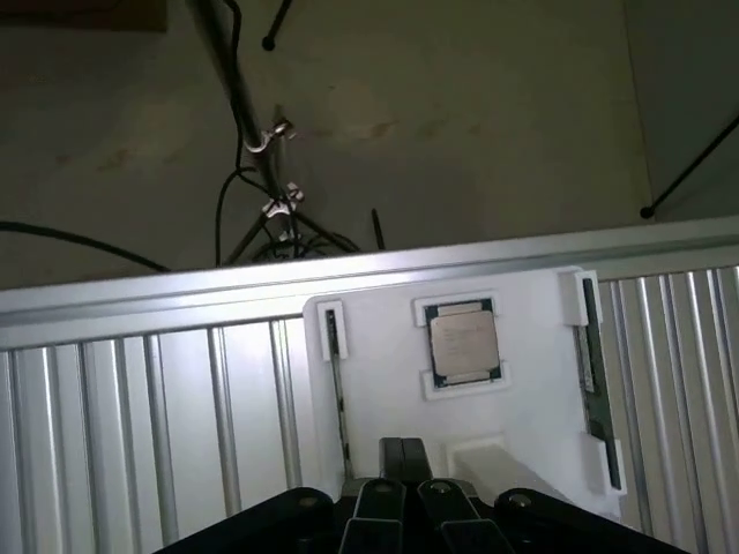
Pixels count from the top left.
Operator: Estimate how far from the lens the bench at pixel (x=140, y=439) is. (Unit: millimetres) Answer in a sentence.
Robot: Relative to the camera, the bench at pixel (x=140, y=439) sits at a depth of 280 mm.
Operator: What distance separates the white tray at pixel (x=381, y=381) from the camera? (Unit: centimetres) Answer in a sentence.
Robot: From where the picture was taken, the white tray at pixel (x=381, y=381) is about 29.1 cm away.
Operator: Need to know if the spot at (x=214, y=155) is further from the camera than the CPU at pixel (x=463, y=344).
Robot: yes
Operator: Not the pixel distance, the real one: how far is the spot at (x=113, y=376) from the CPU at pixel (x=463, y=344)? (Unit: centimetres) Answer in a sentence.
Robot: The estimated distance from the CPU at pixel (x=463, y=344) to the spot at (x=113, y=376) is 21.9 cm.
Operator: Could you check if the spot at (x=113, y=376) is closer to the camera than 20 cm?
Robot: no
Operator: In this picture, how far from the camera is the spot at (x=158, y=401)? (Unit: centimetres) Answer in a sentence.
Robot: The spot at (x=158, y=401) sits 28.4 cm from the camera.
